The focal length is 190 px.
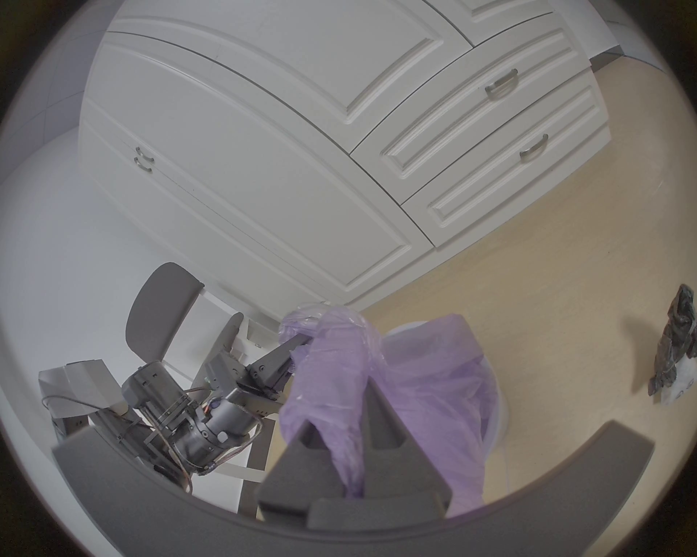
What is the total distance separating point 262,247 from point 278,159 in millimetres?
304

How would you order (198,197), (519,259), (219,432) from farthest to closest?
(198,197)
(519,259)
(219,432)

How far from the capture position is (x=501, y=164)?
0.345 meters

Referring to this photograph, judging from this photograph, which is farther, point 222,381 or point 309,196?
point 309,196

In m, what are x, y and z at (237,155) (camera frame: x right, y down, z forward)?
(-0.296, -0.330, 0.400)

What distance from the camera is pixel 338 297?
75.5cm

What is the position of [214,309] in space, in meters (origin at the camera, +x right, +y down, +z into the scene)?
(-0.525, 0.119, 0.635)

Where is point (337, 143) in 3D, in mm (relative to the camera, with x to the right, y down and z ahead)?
(-25, -313, 379)

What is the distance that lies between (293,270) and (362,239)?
0.283 metres

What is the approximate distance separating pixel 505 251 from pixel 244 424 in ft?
2.091

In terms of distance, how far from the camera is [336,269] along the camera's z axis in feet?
2.140

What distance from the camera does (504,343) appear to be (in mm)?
318

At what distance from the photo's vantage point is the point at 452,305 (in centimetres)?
48.1

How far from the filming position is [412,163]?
389mm

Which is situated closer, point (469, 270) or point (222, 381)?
point (222, 381)

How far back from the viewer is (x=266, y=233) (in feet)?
1.871

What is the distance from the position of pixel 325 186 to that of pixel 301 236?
0.181 m

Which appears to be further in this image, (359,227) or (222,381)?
(359,227)

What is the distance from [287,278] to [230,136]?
1.658ft

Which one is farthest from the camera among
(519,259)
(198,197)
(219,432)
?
(198,197)

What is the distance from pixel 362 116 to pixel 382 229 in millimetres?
298

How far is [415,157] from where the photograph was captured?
37.9 cm

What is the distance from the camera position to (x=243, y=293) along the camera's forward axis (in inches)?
31.69
